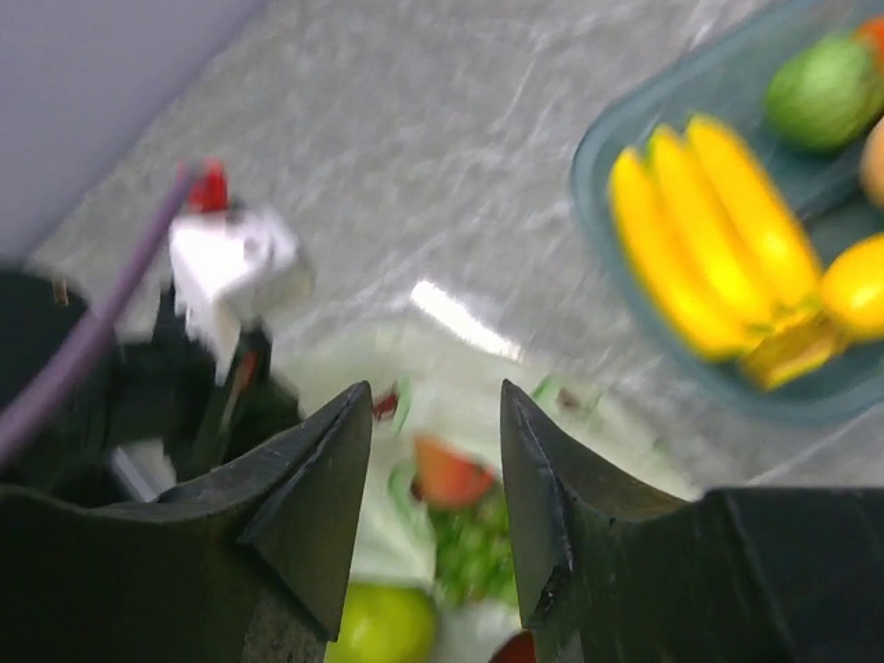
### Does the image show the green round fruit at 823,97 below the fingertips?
no

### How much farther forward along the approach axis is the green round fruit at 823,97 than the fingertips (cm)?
27.3 centimetres

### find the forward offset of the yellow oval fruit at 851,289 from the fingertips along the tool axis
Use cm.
16.3 centimetres

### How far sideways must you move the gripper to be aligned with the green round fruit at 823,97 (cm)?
25.3 centimetres right

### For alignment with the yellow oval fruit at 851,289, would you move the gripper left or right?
right

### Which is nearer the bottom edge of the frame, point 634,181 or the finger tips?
the finger tips

